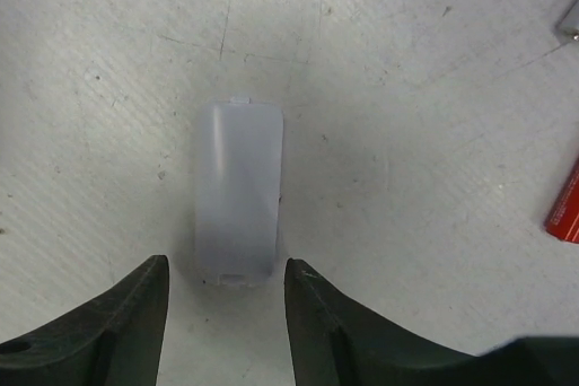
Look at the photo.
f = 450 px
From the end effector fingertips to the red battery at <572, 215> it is 11.0 centimeters.
